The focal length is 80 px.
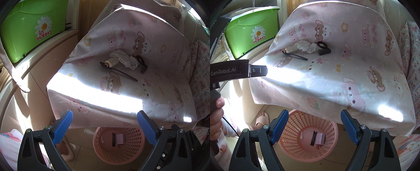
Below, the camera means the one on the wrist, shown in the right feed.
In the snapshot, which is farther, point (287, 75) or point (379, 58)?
point (379, 58)

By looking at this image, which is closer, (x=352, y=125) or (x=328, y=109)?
(x=352, y=125)

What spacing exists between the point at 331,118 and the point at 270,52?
333 millimetres

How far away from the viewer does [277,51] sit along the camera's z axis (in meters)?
0.29

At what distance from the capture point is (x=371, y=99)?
4.85 inches

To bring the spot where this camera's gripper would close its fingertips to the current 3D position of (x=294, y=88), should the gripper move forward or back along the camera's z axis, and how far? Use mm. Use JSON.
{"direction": "forward", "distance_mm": 25}

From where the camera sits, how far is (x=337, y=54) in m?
0.25

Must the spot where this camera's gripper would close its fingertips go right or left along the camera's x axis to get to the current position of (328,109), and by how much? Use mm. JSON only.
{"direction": "right", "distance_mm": 23}

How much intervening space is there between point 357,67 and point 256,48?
0.55m

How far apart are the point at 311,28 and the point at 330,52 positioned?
4.65 inches

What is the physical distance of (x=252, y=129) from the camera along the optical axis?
0.990ft

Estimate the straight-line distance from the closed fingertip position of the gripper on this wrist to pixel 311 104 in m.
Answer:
0.03

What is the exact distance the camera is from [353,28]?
0.614ft

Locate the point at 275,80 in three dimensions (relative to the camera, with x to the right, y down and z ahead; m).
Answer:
(-0.092, -0.020, 0.173)

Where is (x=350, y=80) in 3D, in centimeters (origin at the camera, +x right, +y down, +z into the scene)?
(7.6, -1.8, 15.9)

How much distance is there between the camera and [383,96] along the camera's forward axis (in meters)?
0.12

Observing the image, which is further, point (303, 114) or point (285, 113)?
point (303, 114)

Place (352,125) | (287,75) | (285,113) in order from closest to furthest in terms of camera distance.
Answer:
(352,125) → (285,113) → (287,75)

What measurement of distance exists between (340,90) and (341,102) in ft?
0.08

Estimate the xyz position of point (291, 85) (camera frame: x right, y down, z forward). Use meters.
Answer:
(-0.046, -0.007, 0.157)

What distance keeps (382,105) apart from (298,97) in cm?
16.6

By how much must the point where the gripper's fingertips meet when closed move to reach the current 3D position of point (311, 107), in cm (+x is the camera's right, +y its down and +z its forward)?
(-0.8, 0.1, 2.8)

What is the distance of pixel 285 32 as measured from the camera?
0.24 meters

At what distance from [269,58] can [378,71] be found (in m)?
0.38

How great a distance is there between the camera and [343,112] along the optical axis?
10.2 cm

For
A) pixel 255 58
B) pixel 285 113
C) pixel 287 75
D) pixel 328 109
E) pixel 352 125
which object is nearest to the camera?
pixel 352 125

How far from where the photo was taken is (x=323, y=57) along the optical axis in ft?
0.77
